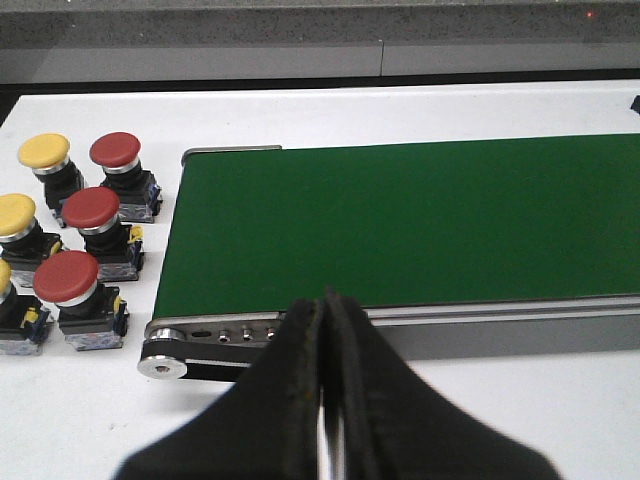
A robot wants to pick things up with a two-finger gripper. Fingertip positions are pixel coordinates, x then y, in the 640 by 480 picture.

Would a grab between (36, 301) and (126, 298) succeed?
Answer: Yes

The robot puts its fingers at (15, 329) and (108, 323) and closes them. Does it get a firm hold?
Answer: No

